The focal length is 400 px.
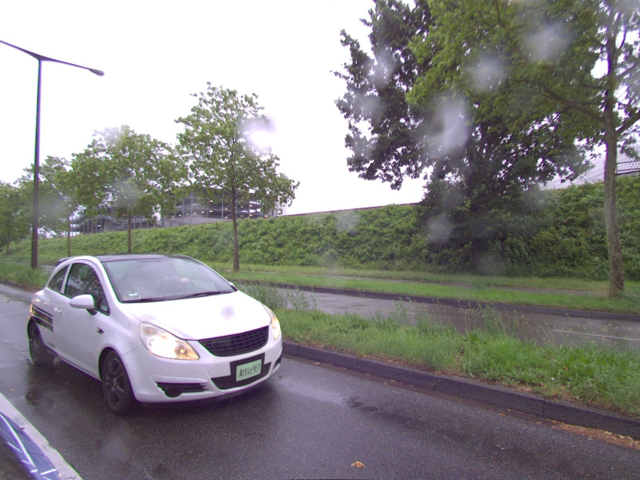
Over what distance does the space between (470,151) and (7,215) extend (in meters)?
67.2

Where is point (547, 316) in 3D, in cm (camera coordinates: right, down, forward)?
(603, 197, 1040)

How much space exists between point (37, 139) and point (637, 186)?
32.9 meters

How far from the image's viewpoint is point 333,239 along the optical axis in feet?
121

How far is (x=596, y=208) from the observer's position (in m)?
24.0

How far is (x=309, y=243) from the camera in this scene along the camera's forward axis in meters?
38.9

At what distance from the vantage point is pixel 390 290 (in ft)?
47.7

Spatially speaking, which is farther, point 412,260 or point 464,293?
point 412,260

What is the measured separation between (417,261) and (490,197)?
926cm

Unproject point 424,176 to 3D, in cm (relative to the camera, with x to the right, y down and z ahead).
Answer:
(568, -335, 2150)

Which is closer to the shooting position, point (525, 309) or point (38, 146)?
point (525, 309)

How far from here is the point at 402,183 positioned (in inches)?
934

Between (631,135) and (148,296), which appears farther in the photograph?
(631,135)

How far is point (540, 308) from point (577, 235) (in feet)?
52.5

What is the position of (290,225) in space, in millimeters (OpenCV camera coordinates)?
(-3170, -1500, 43380)

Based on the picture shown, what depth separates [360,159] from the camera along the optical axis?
2422cm

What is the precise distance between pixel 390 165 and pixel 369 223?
12.0 m

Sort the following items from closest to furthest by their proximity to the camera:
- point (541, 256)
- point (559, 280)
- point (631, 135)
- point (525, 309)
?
point (525, 309) → point (631, 135) → point (559, 280) → point (541, 256)

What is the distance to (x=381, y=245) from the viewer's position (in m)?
32.5

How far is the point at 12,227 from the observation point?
6268 cm

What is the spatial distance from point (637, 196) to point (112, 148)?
36.6 metres

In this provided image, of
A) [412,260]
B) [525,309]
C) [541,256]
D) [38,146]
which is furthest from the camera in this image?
[412,260]

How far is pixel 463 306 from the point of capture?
1178 cm
